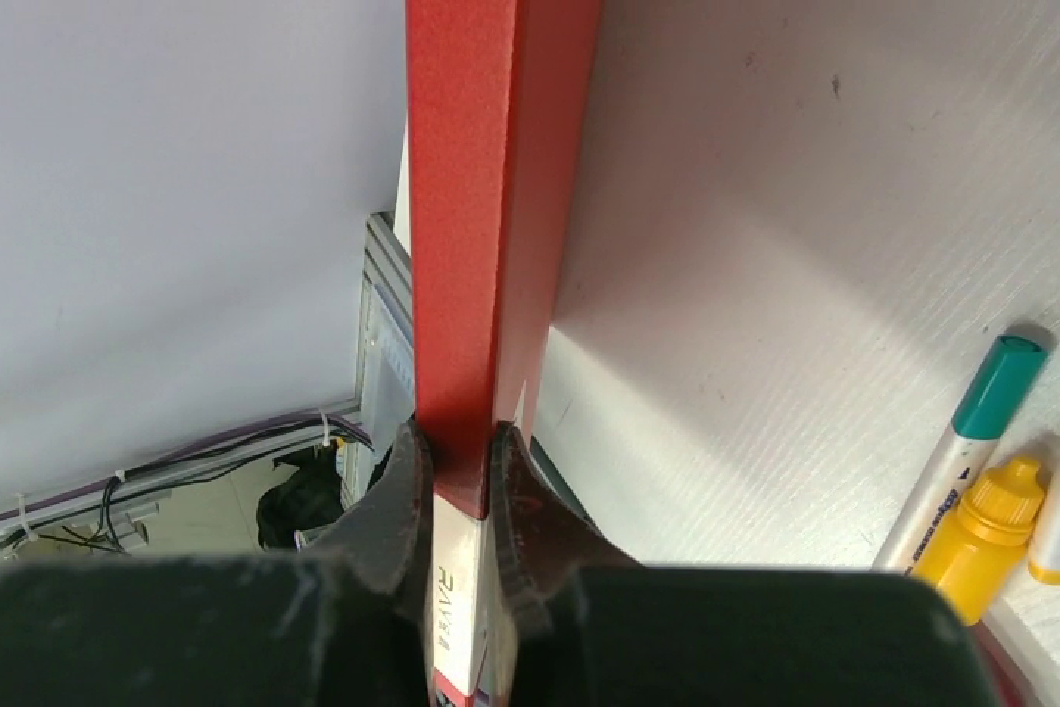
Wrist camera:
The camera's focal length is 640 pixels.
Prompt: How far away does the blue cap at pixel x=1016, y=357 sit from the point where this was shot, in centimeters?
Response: That's 17.4 cm.

